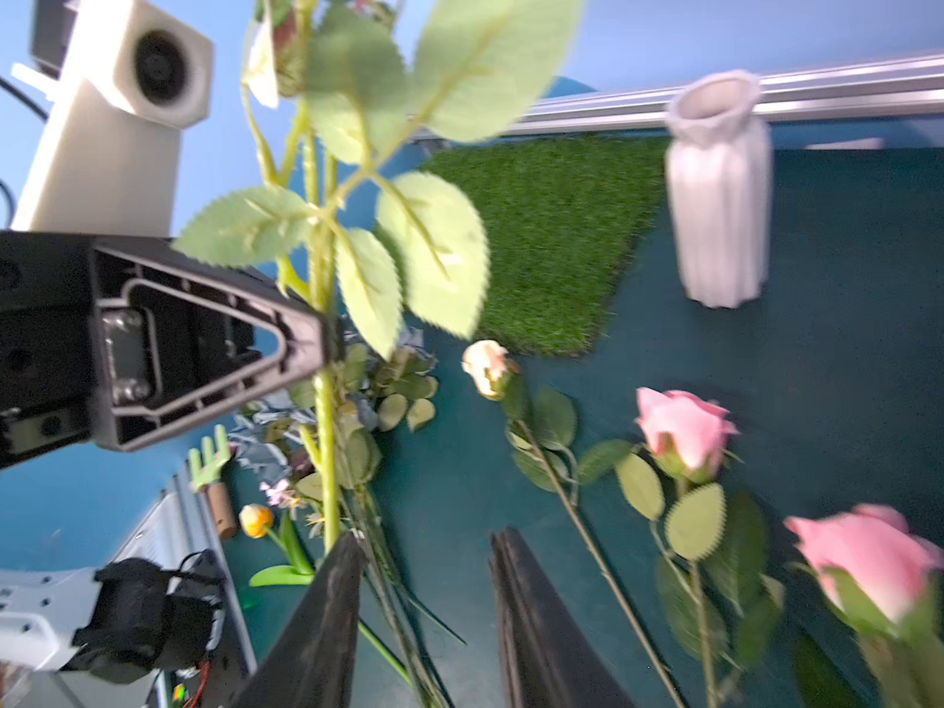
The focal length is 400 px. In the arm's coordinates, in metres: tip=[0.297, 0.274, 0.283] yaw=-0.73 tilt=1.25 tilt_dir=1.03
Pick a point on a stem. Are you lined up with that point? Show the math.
Stem: at (605, 571)
Spot straight below the gripper: (622, 667)
Offset right in the image ~ 0.005 m (as if seen from straight overhead; perspective puts the point's pixel left of the landing spot)
Offset up in the image ~ 0.053 m
Image right, in the arm's axes = (cos(yaw), sin(yaw)) = (cos(-0.73), sin(-0.73)) = (0.745, -0.667)
Image up, in the arm's axes = (-sin(yaw), cos(yaw)) = (0.667, 0.745)
Move = offset right * image right + offset up * image up = 0.005 * (0.745, -0.667) + 0.053 * (0.667, 0.745) = (0.039, 0.036) m
Goal = tip + move = (0.297, 0.274) + (0.039, 0.036) = (0.336, 0.310) m
Length of the move = sqrt(0.039**2 + 0.036**2) = 0.053 m
Lined up (within 0.02 m)? 0.053 >= 0.02, so no
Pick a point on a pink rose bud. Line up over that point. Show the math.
Pink rose bud: at (688, 429)
Spot straight below the gripper: (622, 667)
Offset right in the image ~ 0.091 m
Offset up in the image ~ 0.122 m
Image right, in the arm's axes = (cos(yaw), sin(yaw)) = (cos(-0.73), sin(-0.73)) = (0.745, -0.667)
Image up, in the arm's axes = (-sin(yaw), cos(yaw)) = (0.667, 0.745)
Move = offset right * image right + offset up * image up = 0.091 * (0.745, -0.667) + 0.122 * (0.667, 0.745) = (0.149, 0.030) m
Goal = tip + move = (0.297, 0.274) + (0.149, 0.030) = (0.446, 0.304) m
Length of the move = sqrt(0.149**2 + 0.030**2) = 0.152 m
Lined up to begin with (within 0.02 m)? 0.152 >= 0.02, so no
